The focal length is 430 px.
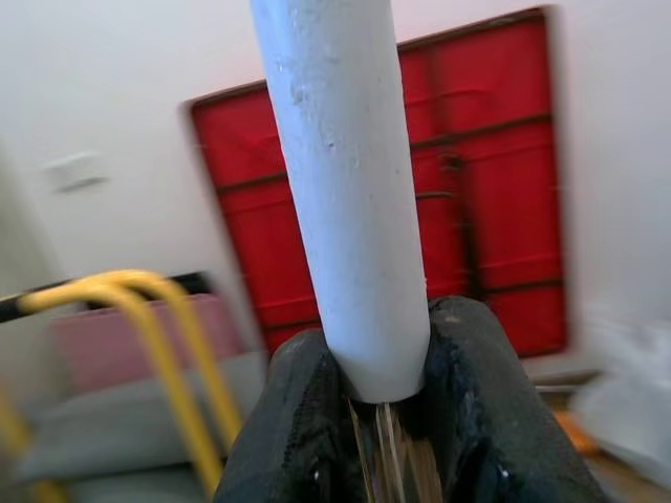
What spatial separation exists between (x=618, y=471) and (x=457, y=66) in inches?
38.10

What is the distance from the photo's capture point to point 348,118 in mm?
63

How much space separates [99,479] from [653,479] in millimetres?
1237

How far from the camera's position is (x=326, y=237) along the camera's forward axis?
70 millimetres

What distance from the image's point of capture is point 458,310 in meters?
0.09

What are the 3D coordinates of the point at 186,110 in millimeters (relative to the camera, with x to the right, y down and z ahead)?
(-339, -307, 950)

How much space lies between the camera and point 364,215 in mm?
68

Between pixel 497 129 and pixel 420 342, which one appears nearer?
pixel 420 342

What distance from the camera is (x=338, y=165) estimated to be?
0.214 ft

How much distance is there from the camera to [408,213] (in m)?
0.07

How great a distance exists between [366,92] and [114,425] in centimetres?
114.2

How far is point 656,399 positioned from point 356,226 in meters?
1.14

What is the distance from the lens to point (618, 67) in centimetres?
88.1

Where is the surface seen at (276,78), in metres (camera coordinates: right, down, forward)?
(-0.009, -0.026, 0.065)

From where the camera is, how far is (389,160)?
67 millimetres

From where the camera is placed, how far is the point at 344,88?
6.2 centimetres

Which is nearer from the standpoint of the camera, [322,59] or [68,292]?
[322,59]

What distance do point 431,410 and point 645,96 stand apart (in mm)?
1092

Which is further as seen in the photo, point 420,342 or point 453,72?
point 453,72

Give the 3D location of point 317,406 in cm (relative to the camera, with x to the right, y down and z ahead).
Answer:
(-0.3, 2.5, 6.5)

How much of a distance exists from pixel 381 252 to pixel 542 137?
3.194 feet
